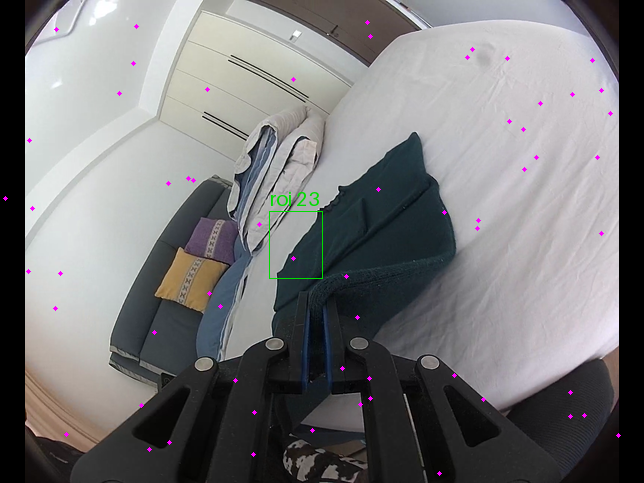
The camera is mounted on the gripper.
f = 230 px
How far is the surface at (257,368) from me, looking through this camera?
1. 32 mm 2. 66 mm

2. 66 mm

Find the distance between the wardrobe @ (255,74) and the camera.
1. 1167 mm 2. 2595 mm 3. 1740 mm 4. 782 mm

3. 1740 mm

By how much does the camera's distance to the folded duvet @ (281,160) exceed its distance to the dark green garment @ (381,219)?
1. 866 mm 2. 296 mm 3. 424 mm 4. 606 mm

4. 606 mm

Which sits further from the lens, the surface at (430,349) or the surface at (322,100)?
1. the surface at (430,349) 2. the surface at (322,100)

2. the surface at (322,100)

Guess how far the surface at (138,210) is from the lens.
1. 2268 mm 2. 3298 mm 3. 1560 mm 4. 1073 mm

3. 1560 mm

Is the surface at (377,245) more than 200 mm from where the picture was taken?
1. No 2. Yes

2. Yes

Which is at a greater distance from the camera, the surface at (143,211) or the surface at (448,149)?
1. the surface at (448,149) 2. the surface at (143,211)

2. the surface at (143,211)

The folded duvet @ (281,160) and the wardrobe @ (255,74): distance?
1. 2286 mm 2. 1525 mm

2. 1525 mm

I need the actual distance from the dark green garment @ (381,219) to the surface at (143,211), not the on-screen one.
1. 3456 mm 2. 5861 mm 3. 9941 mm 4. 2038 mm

4. 2038 mm

